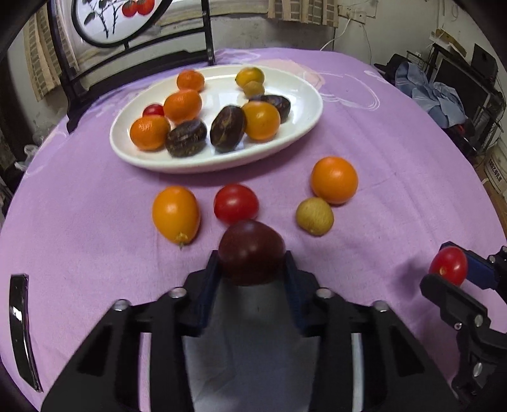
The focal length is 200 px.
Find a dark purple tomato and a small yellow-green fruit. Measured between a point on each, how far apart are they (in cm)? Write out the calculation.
Dark purple tomato: at (252, 252), depth: about 9.7 cm
Small yellow-green fruit: at (314, 216), depth: about 12.5 cm
Difference across the image: about 4.5 cm
Depth difference = 12.5 - 9.7 = 2.8 cm
Straight-line distance = sqrt(difference across the image^2 + depth difference^2) = sqrt(4.5^2 + 2.8^2) = 5.3 cm
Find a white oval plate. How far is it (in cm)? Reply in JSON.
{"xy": [298, 92], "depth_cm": 22.3}
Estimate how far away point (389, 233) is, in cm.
13.4
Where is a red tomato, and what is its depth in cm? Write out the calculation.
Pixel: (236, 202)
Edges: (213, 209), (257, 197)
Apparent size = sqrt((257 - 213)^2 + (209 - 197)^2) = 46 px
Actual size: about 3.0 cm
Distance = focal length * actual size / apparent size = 200 * 3.0 / 46 = 13.0 cm
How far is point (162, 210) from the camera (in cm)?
11.7
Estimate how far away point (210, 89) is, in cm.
26.0
